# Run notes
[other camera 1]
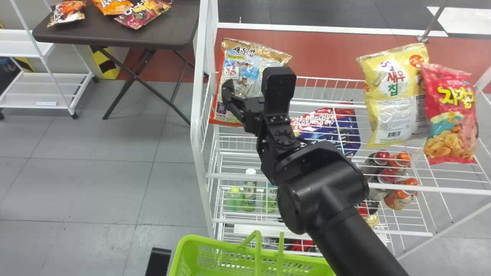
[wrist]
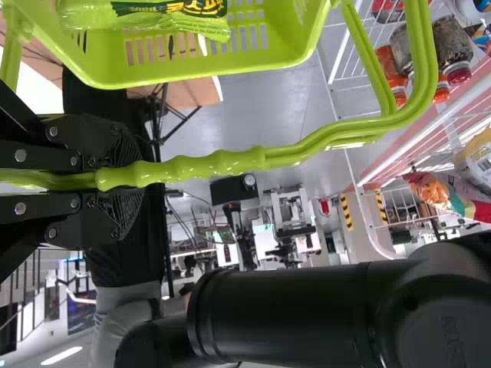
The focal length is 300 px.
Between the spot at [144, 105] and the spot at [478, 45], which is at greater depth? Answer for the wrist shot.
the spot at [144, 105]
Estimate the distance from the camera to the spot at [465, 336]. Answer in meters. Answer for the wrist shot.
around 0.15 m
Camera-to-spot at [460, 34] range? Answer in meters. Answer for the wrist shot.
around 0.56 m
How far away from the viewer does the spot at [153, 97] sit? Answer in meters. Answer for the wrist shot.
around 1.44 m
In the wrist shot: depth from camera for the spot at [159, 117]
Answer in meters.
around 1.38 m
